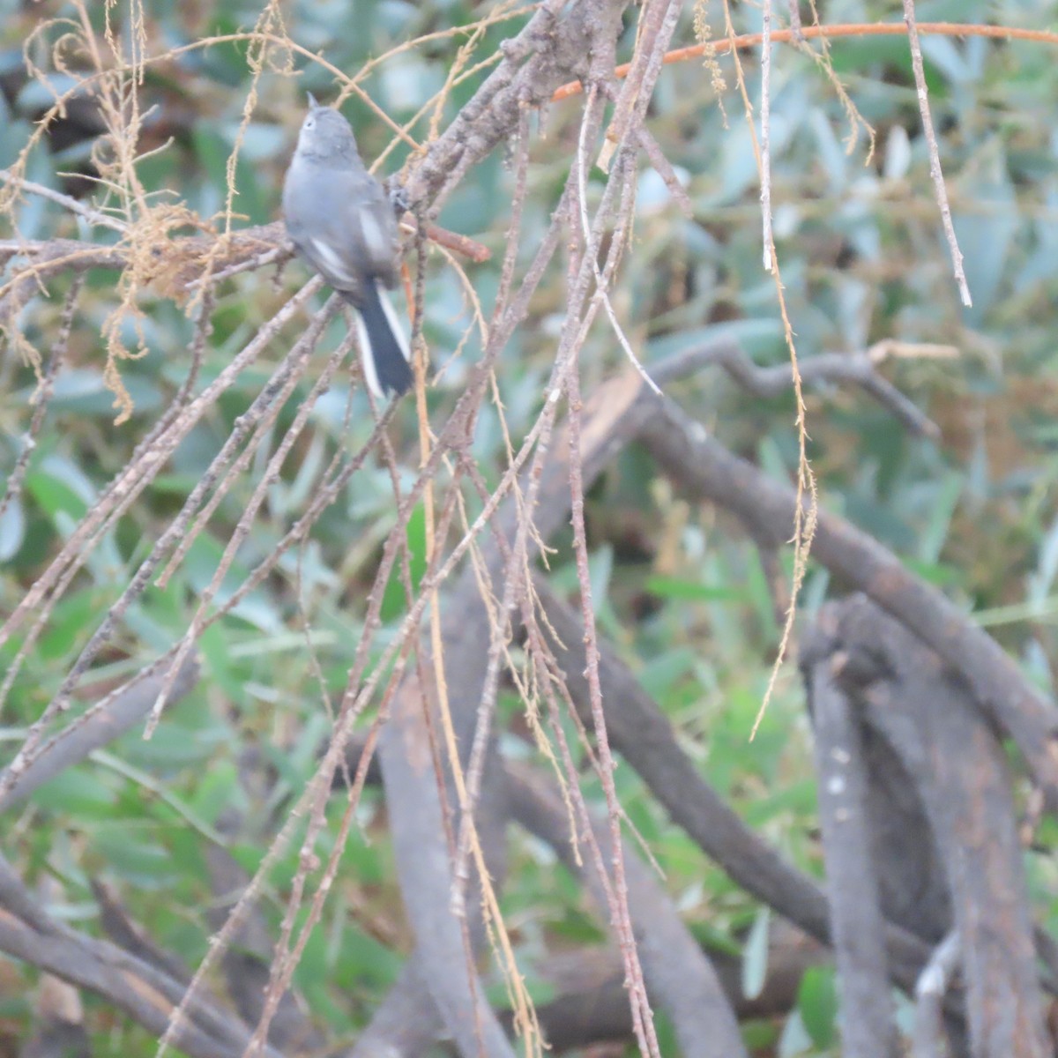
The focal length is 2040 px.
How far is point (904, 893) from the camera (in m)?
0.892
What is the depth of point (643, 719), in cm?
87.8
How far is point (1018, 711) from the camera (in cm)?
79.4
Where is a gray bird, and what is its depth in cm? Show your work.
Pixel: (348, 239)
Edge pixels: (310, 95), (397, 393)
Apparent size = sqrt((397 - 310)**2 + (393 - 95)**2) = 310 px
Physical size ~ 9.3 cm
Distance from the camera = focal length * physical size / apparent size = 2040 * 9.3 / 310 = 61.2 cm
